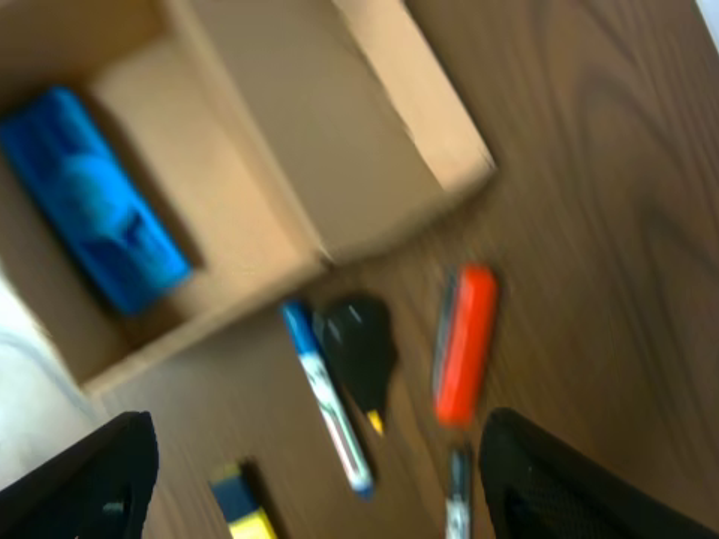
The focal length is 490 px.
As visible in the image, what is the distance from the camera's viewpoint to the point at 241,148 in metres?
0.32

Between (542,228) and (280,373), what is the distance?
217 millimetres

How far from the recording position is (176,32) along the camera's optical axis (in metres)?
0.32

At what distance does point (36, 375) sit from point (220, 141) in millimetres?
202

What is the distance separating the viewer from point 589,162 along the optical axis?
1.236ft

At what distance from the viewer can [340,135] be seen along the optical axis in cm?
27.8

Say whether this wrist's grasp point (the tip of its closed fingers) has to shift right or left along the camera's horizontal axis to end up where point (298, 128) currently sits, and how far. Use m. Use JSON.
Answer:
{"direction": "left", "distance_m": 0.023}

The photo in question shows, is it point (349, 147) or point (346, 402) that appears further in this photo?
point (346, 402)

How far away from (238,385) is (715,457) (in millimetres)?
361

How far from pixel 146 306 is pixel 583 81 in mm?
357

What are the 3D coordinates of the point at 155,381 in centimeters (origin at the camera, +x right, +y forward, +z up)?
(-14.0, 32.0, -7.6)

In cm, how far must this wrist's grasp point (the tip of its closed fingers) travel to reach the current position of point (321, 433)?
25.8

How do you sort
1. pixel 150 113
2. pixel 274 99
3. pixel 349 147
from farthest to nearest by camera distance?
pixel 150 113 > pixel 349 147 > pixel 274 99

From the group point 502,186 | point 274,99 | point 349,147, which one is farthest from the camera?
point 502,186

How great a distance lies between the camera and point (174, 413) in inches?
12.70

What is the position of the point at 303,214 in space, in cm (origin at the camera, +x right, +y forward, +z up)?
(-2.8, 24.0, 2.7)

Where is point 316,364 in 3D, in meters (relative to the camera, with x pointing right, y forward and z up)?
(-0.029, 0.325, -0.064)

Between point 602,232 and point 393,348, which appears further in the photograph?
point 602,232

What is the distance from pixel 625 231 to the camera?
0.38 m

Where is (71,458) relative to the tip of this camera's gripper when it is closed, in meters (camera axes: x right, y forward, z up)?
(-0.033, -0.027, 0.007)

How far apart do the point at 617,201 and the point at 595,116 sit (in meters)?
0.07

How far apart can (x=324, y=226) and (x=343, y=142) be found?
0.201ft

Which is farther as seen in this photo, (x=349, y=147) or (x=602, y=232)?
(x=602, y=232)

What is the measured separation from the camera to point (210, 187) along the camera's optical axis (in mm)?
328

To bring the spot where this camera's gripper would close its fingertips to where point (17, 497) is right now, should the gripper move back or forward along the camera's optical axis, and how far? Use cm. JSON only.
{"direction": "back", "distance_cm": 3.8}

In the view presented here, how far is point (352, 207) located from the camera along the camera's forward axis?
261 mm

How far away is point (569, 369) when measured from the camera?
0.37m
